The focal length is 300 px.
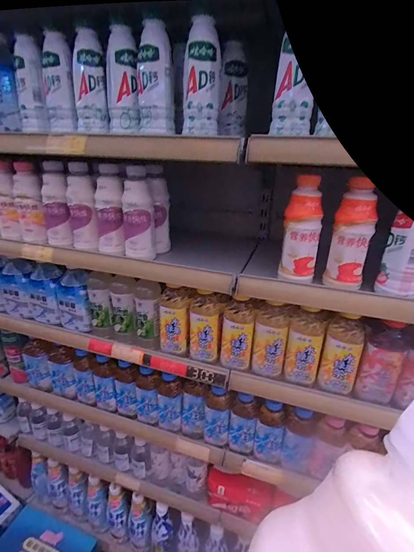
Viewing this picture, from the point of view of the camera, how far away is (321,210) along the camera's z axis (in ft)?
1.702

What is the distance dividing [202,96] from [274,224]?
1.442 feet

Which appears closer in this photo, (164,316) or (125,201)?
(125,201)

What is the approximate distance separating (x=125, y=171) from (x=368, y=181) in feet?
1.477

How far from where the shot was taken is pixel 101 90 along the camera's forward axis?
55.2 centimetres

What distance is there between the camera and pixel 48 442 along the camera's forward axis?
1.058m

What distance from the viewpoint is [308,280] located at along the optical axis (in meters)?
0.555

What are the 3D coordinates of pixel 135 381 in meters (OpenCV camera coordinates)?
(-0.193, 0.286, 0.800)

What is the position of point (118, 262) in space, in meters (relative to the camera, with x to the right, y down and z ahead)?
(-0.189, -0.029, 0.634)

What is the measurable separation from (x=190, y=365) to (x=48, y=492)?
95.9 cm

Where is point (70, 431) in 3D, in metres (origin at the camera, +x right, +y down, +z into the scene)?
(-0.469, 0.534, 1.014)

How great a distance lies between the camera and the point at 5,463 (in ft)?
4.207

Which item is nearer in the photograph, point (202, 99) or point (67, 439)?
point (202, 99)

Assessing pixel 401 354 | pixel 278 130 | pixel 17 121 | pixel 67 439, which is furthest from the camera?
pixel 67 439

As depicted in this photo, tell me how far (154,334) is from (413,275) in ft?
1.794

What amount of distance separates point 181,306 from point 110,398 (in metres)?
0.413

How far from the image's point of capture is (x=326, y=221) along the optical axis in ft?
1.725

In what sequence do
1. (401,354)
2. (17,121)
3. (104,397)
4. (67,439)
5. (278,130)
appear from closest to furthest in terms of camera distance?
(278,130), (401,354), (17,121), (104,397), (67,439)

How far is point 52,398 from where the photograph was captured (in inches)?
37.30

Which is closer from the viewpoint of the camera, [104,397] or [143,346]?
[143,346]

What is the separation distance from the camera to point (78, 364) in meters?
0.860

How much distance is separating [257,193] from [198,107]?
0.347 m

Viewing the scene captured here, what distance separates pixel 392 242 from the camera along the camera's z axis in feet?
1.611
